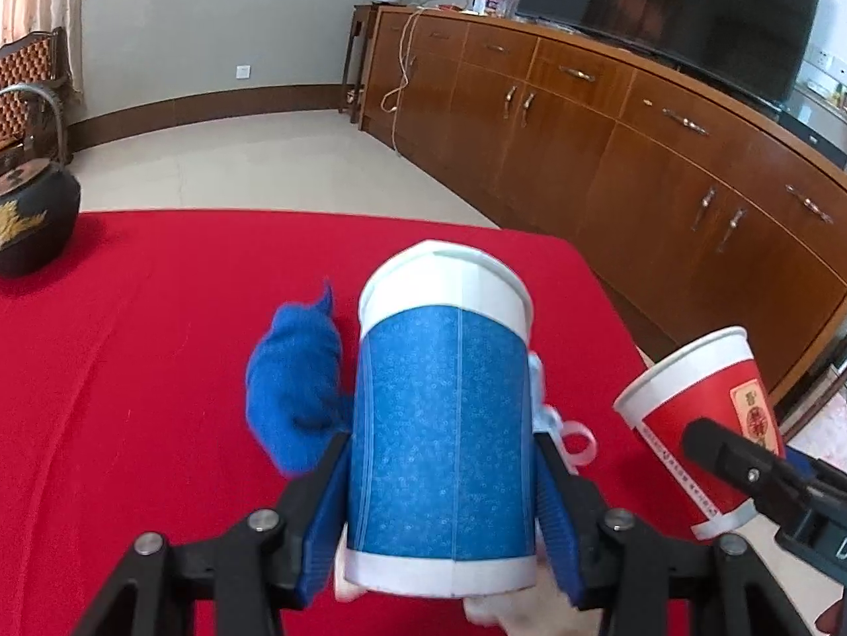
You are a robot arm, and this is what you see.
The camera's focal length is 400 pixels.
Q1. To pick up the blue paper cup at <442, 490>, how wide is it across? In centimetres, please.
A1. It's about 4.7 cm across.

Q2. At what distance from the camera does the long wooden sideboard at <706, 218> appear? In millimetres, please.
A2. I'd say 833 mm.

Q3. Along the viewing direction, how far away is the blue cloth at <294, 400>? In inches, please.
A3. Maybe 7.4 in.

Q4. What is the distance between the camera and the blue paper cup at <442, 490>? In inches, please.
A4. It's roughly 3.3 in from the lens.

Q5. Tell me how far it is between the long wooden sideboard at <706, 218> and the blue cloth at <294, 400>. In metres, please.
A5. It comes to 1.047 m.

